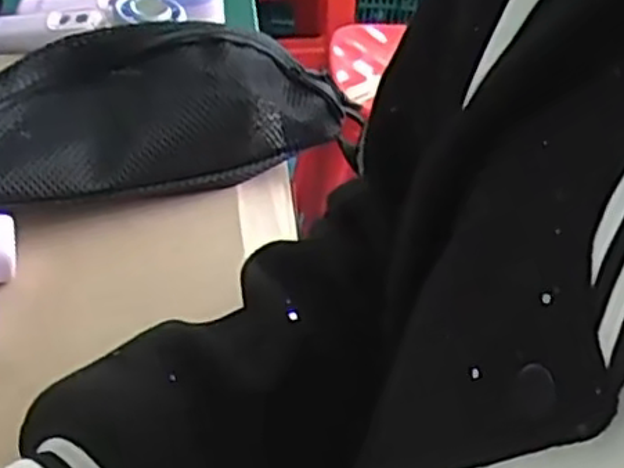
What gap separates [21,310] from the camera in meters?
0.472

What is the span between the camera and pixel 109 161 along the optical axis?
52.7cm

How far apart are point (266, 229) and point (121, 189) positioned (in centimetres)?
12.0

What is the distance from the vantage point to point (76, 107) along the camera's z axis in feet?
1.792

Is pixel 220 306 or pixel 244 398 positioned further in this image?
pixel 220 306

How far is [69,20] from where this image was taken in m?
0.661

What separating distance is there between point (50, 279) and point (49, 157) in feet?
0.258

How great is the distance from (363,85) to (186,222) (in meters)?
0.769

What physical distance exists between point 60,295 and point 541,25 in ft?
1.078

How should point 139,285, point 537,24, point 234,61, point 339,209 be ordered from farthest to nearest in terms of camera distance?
point 234,61
point 139,285
point 339,209
point 537,24

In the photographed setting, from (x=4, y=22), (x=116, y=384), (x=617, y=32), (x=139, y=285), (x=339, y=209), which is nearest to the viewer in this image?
(x=617, y=32)

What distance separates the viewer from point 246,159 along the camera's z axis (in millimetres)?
572

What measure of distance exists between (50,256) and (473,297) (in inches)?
12.70

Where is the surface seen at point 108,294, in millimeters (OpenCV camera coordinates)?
(-119, 35, 495)

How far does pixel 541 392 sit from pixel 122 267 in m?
0.334

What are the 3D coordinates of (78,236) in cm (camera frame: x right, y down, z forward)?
(-14.2, 0.1, 51.7)

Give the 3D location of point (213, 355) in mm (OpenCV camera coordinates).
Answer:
(-42, 52, 364)

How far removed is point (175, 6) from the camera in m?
0.672

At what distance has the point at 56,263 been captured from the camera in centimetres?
49.8

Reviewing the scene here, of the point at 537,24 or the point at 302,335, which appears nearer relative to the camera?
the point at 537,24

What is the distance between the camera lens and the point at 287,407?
345 millimetres

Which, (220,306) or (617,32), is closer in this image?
(617,32)

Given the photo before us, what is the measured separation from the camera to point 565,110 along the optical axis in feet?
0.805
